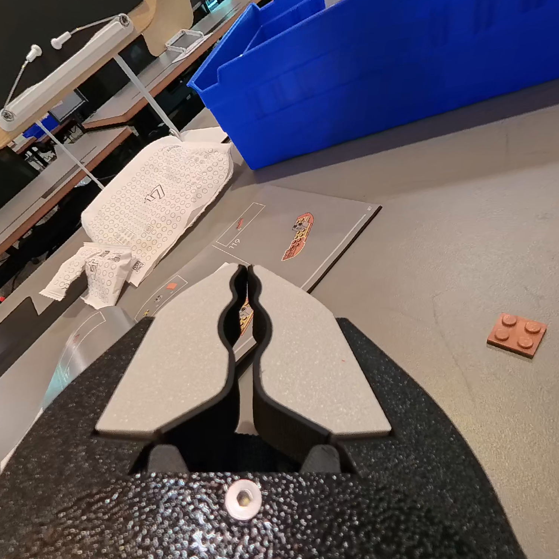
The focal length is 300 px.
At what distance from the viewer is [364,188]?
0.819 ft

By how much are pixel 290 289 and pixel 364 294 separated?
92 millimetres

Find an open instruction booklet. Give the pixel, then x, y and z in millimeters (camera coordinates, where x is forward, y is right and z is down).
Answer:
(297, 231), at (247, 12, -38)

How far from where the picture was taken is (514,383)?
0.135 m

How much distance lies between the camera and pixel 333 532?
45 mm

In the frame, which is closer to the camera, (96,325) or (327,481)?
(327,481)

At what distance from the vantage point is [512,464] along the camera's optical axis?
0.119m

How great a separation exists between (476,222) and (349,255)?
7.2 cm

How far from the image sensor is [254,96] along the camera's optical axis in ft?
0.892

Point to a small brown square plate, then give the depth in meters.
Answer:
[516, 335], 0.144 meters

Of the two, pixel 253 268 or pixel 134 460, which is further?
pixel 253 268

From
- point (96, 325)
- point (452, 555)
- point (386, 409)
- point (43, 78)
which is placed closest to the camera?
point (452, 555)

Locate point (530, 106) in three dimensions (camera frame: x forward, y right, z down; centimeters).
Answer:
(23.3, 16.8, -11.7)

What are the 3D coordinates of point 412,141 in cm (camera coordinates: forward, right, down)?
(26.2, 10.4, -11.0)

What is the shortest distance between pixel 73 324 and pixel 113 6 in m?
0.408

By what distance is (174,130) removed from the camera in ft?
1.544

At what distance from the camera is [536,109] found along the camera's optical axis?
22.9 cm

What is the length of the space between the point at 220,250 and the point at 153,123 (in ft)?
5.513

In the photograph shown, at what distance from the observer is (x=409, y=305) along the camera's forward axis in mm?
174

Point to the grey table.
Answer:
(452,254)
